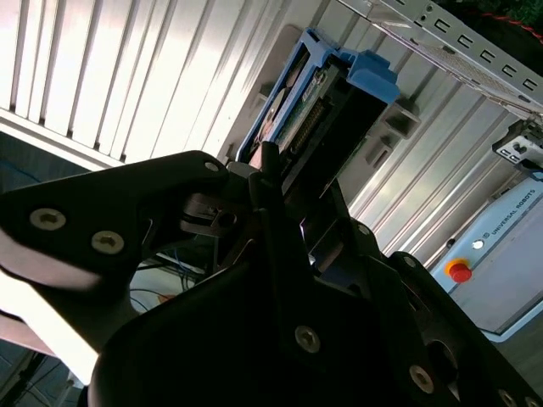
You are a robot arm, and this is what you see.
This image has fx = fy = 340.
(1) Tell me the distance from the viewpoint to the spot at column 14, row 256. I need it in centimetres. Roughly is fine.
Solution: That's 6 cm.
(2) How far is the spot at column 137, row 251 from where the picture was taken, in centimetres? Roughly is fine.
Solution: Somewhere near 7 cm.
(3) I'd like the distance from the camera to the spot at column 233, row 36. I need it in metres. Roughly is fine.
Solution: Estimated at 0.41 m.
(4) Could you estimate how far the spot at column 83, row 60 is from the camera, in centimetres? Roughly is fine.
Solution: Its depth is about 43 cm.
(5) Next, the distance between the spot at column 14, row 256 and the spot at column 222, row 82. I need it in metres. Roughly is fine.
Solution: roughly 0.41 m
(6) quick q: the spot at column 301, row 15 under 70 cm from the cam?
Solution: yes
